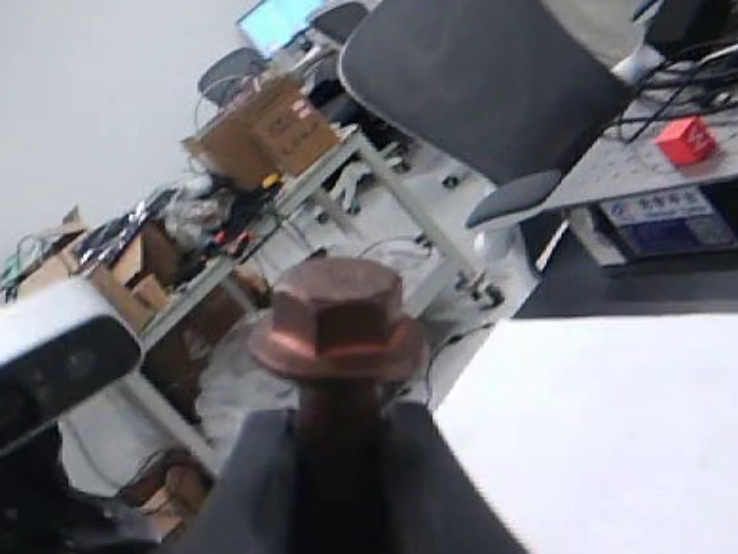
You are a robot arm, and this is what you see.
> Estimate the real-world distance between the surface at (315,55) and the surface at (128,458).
179cm
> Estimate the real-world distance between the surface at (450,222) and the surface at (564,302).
238cm
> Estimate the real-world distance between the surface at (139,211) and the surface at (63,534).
243cm
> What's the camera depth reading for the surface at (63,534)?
24cm
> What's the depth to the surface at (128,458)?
272cm
